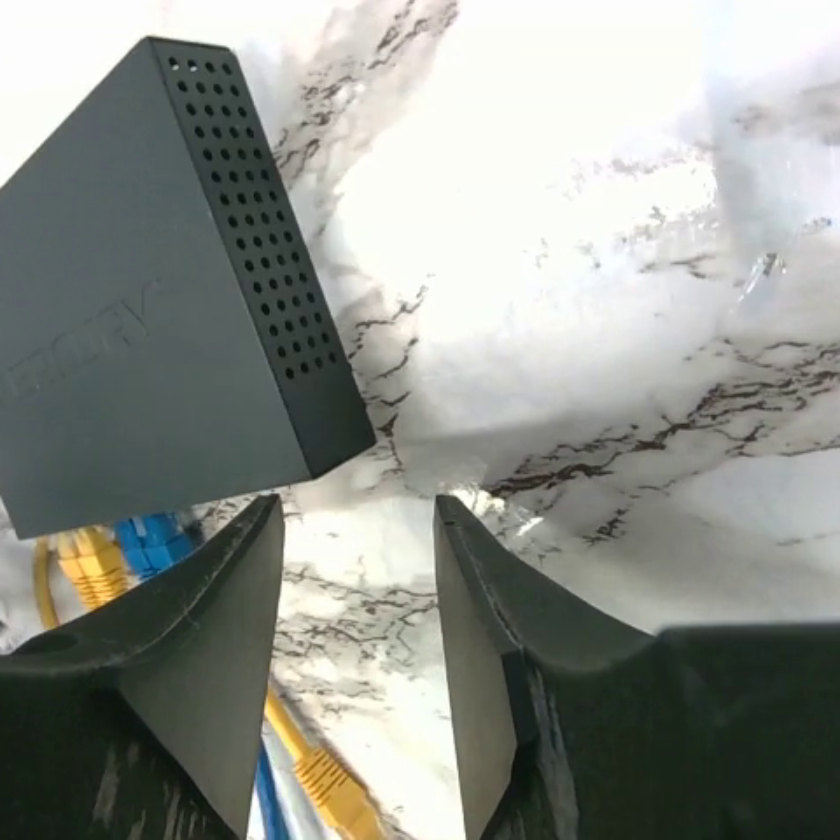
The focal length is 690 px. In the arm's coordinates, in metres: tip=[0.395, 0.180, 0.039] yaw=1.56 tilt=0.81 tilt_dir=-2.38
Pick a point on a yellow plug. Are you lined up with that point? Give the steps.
Yellow plug: at (342, 804)
Spot straight below the gripper: (415, 480)
Error right in the image ≈ -0.027 m
Error up in the image ≈ -0.119 m
Image right, in the arm's axes = (cos(yaw), sin(yaw)) = (cos(1.56), sin(1.56)) = (0.011, 1.000)
Image up, in the arm's axes = (-sin(yaw), cos(yaw)) = (-1.000, 0.011)
Move = error right × image right + error up × image up = -0.027 × (0.011, 1.000) + (-0.119) × (-1.000, 0.011) = (0.119, -0.028) m
Goal = tip + move = (0.395, 0.180) + (0.119, -0.028) = (0.514, 0.152) m
Distance to move = √(0.119² + (-0.028)²) = 0.122 m
Lined up (within 0.02 m)? 0.122 ≥ 0.02, so no
